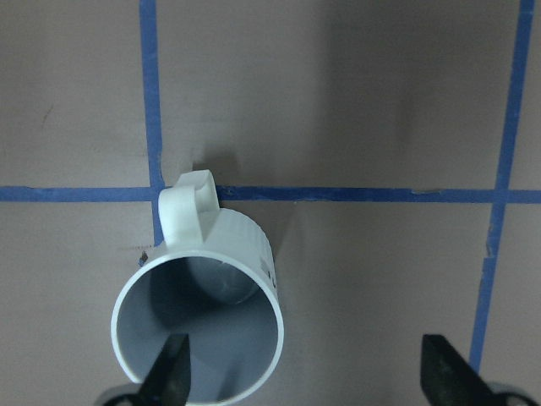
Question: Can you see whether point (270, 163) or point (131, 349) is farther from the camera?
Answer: point (270, 163)

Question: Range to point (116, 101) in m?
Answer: 0.24

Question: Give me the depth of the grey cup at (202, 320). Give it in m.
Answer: 0.26

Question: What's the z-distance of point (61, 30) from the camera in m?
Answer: 0.23

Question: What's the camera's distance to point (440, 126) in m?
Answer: 0.25

